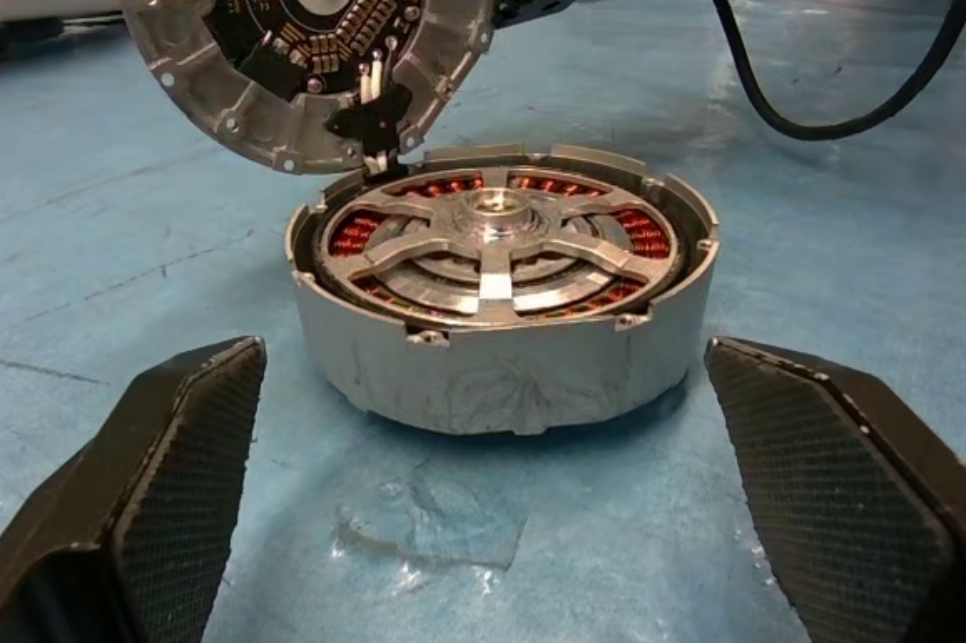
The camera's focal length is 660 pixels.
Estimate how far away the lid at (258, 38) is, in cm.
15.9
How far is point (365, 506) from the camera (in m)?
0.124
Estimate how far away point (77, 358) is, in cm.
16.6
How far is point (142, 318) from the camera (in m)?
0.180
